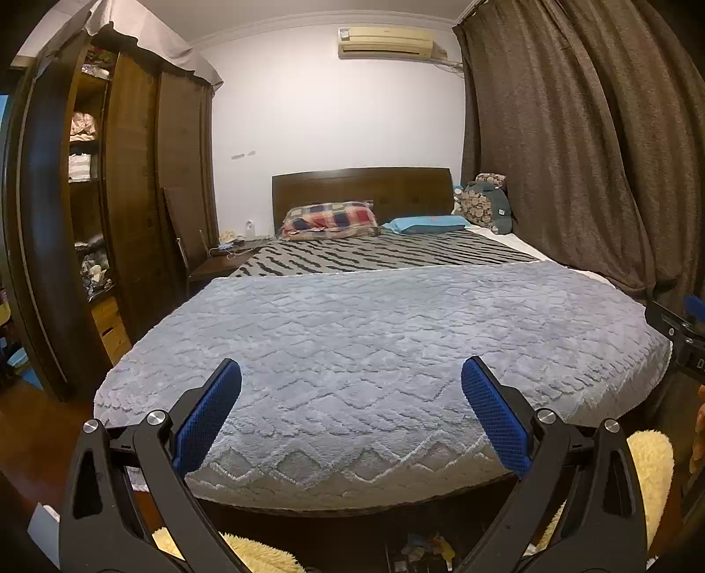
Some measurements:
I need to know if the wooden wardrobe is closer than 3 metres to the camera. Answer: Yes.
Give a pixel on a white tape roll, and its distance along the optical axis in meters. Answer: The camera can't see the white tape roll from here.
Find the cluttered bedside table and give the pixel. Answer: (229,251)
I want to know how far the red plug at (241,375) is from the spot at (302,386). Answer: I don't see any red plug in this image.
